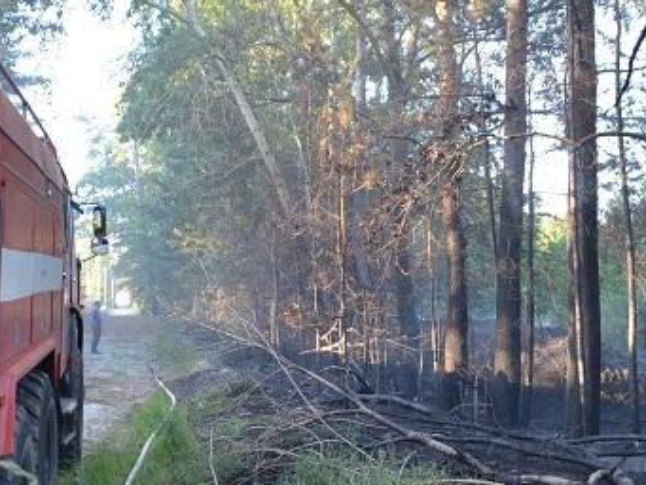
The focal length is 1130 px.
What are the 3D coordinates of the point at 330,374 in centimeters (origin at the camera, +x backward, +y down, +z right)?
(-1892, 220, 12)

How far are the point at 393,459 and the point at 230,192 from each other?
2499cm

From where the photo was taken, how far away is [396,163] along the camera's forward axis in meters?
18.2

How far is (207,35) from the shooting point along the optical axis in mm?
29423

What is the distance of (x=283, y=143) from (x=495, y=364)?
1121 centimetres

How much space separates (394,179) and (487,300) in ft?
105

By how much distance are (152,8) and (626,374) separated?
17.6 metres

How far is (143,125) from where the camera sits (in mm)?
31893

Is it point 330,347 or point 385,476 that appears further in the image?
point 330,347

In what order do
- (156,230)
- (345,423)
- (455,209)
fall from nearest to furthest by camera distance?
(345,423), (455,209), (156,230)

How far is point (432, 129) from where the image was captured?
675 inches

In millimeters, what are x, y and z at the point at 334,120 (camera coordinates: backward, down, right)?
(-21680, -2340, 215)

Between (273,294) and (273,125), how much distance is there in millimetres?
4540

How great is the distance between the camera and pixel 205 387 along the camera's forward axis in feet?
70.4

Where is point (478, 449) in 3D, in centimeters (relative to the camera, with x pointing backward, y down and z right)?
(-1138, 208, 155)

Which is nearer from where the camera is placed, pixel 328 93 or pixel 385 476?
pixel 385 476

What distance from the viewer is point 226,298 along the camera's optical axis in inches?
1371

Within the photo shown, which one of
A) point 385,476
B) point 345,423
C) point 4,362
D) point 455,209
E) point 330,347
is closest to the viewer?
point 4,362

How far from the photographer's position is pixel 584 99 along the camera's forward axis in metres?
17.3

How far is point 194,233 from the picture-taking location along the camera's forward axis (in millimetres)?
38517

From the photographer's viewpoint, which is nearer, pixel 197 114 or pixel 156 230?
pixel 197 114

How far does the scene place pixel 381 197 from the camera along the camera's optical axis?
16513 mm

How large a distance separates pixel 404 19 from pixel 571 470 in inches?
645
